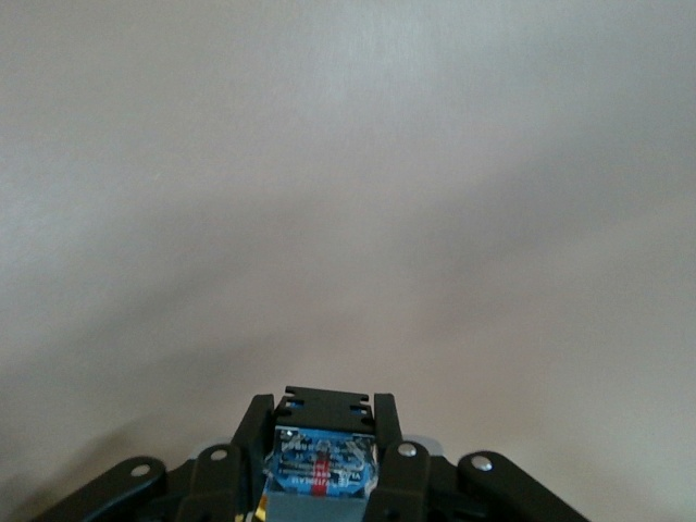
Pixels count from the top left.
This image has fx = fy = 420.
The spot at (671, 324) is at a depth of 38 cm.
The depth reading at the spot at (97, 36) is 25 cm.
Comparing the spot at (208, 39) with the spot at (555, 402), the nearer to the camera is the spot at (208, 39).
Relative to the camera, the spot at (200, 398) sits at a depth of 33 cm.
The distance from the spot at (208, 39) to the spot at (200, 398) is 26 cm.
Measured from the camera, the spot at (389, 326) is 33 cm away.
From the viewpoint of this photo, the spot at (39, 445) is 32 cm away.
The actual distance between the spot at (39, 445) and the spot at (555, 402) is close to 43 cm.
